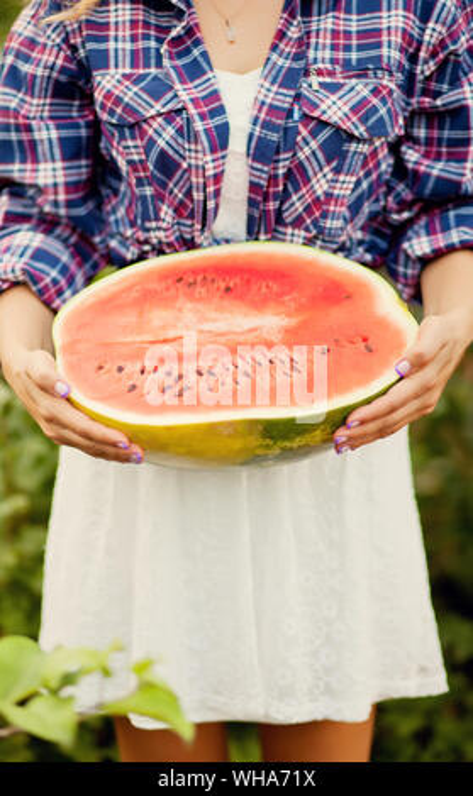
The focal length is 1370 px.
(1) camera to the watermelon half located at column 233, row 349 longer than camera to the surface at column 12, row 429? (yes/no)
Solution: no
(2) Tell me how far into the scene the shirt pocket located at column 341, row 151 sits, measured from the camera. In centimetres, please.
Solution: Depth: 142.6cm.
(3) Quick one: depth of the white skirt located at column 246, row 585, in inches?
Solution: The camera is 57.1in from the white skirt located at column 246, row 585.
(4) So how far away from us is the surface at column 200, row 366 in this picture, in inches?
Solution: Somewhere near 51.1in.
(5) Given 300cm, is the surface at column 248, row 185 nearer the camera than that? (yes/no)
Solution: yes
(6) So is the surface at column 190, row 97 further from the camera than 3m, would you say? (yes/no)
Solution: no
